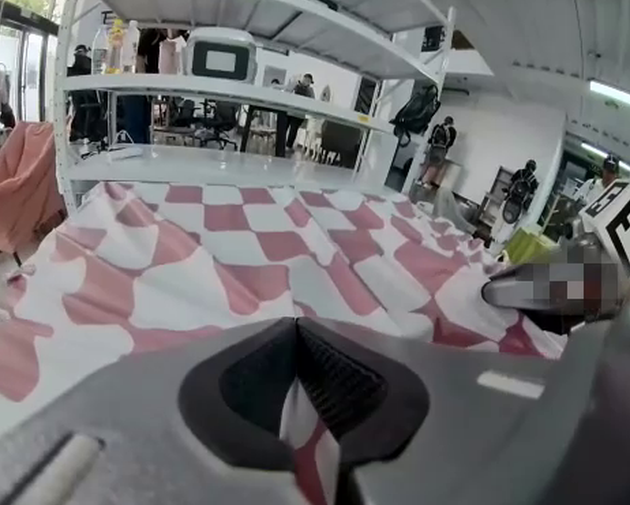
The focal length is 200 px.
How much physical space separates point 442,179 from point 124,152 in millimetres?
5411

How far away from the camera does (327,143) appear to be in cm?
218.1

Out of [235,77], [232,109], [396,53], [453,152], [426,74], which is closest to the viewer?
[235,77]

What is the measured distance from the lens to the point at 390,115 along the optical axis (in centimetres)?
149.5

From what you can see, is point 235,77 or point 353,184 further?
point 353,184

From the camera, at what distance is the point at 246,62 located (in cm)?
60.8

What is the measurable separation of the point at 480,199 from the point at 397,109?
369.5 centimetres

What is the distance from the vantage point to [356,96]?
3198mm

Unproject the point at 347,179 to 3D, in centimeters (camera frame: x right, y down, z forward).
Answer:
(23.2, -50.6, 137.5)

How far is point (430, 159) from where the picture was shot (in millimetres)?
4045

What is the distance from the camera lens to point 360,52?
89.7 centimetres

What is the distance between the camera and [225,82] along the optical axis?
1.857ft

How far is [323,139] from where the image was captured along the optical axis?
2151mm

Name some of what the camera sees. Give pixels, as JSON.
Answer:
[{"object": "tablecloth", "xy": [310, 444]}]

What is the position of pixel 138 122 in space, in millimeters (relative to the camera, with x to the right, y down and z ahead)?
(-1585, -1125, 1217)

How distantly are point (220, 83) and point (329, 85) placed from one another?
4.337 metres

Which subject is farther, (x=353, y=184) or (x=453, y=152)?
(x=453, y=152)

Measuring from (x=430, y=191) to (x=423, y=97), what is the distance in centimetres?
382.8
